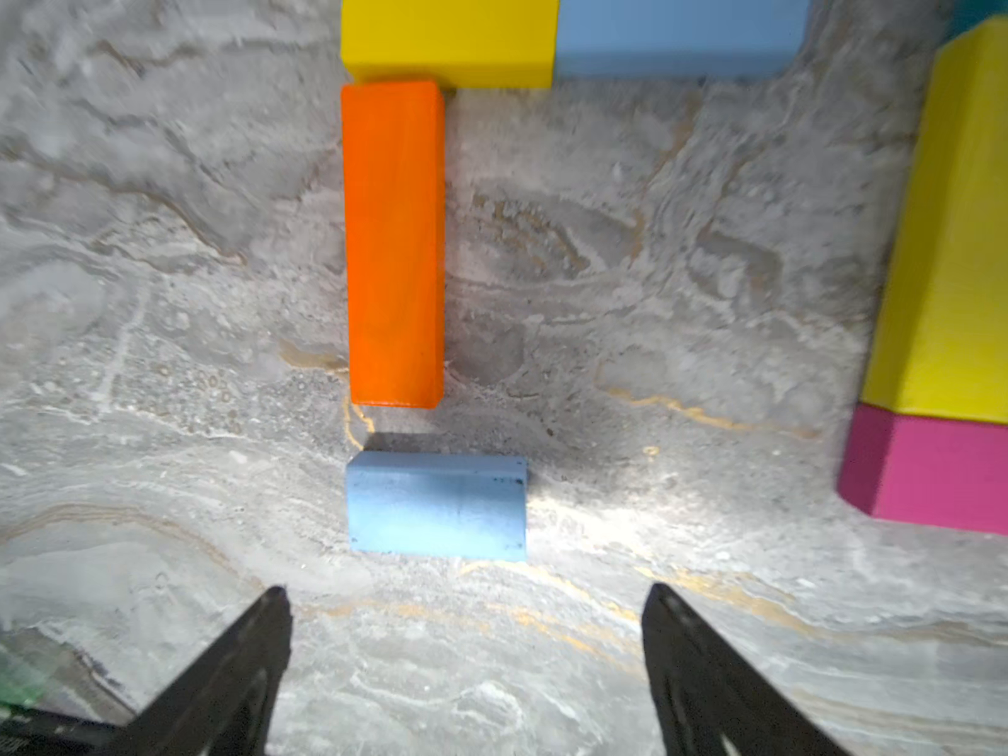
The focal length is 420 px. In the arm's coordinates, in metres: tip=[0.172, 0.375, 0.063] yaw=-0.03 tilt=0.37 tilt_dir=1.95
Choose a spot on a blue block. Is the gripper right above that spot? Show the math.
Blue block: pixel (429, 505)
Going straight down, the gripper lands at: (496, 521)
Gap right in the image ~ -0.022 m
Gap up in the image ~ 0.003 m
Image right, in the arm's axes = (cos(yaw), sin(yaw)) = (cos(-0.03), sin(-0.03)) = (1.000, -0.030)
Image up, in the arm's axes = (-sin(yaw), cos(yaw)) = (0.030, 1.000)
Move = gap right * image right + gap up * image up = -0.022 * (1.000, -0.030) + 0.003 * (0.030, 1.000) = (-0.022, 0.004) m
New position = tip + move = (0.172, 0.375) + (-0.022, 0.004) = (0.150, 0.379) m
Distance to move = sqrt((-0.022)**2 + 0.004**2) = 0.022 m
Lined up (within 0.02 m)? 0.022 >= 0.02, so no
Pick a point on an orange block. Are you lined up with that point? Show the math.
Orange block: pixel (391, 114)
Going straight down, the gripper lands at: (496, 521)
Gap right in the image ~ -0.032 m
Gap up in the image ~ 0.116 m
Image right, in the arm's axes = (cos(yaw), sin(yaw)) = (cos(-0.03), sin(-0.03)) = (1.000, -0.030)
Image up, in the arm's axes = (-sin(yaw), cos(yaw)) = (0.030, 1.000)
Move = gap right * image right + gap up * image up = -0.032 * (1.000, -0.030) + 0.116 * (0.030, 1.000) = (-0.029, 0.117) m
New position = tip + move = (0.172, 0.375) + (-0.029, 0.117) = (0.143, 0.492) m
Distance to move = sqrt((-0.029)**2 + 0.117**2) = 0.121 m
Lined up (within 0.02 m)? 0.121 >= 0.02, so no
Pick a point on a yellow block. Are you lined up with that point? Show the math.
Yellow block: pixel (458, 43)
Going straight down, the gripper lands at: (496, 521)
Gap right in the image ~ -0.012 m
Gap up in the image ~ 0.132 m
Image right, in the arm's axes = (cos(yaw), sin(yaw)) = (cos(-0.03), sin(-0.03)) = (1.000, -0.030)
Image up, in the arm's axes = (-sin(yaw), cos(yaw)) = (0.030, 1.000)
Move = gap right * image right + gap up * image up = -0.012 * (1.000, -0.030) + 0.132 * (0.030, 1.000) = (-0.008, 0.132) m
New position = tip + move = (0.172, 0.375) + (-0.008, 0.132) = (0.164, 0.507) m
Distance to move = sqrt((-0.008)**2 + 0.132**2) = 0.132 m
Lined up (within 0.02 m)? 0.132 >= 0.02, so no
